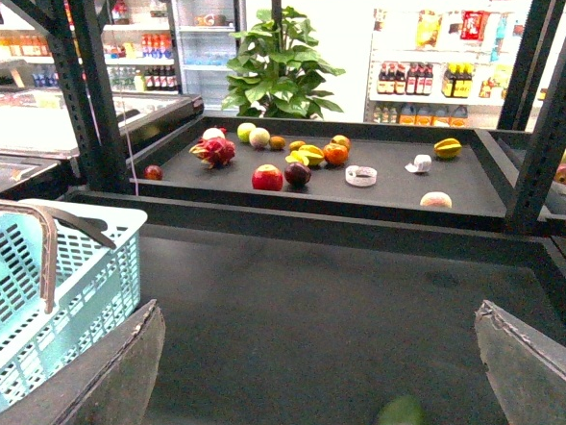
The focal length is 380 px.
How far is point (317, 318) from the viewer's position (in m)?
0.697

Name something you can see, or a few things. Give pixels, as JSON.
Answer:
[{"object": "plant", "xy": [279, 65]}]

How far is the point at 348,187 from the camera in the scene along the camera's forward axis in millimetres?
1184

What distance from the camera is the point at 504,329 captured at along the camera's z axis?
0.087 metres

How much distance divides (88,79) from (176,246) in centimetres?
46.2

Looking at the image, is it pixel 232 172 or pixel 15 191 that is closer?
pixel 15 191

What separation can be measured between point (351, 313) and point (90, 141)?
2.563 feet

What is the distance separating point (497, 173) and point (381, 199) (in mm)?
369

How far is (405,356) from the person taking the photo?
62.3cm

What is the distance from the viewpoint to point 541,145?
2.481ft

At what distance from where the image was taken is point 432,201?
1014mm

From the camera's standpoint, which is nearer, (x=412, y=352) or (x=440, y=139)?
(x=412, y=352)

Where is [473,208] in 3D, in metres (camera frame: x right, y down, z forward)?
(0.527, -0.012, 1.062)

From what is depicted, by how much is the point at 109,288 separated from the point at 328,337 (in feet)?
1.212

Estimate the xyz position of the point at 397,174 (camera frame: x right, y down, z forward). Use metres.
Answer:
(0.375, -0.124, 1.262)

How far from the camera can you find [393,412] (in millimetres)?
486

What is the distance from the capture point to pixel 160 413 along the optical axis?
1.757ft
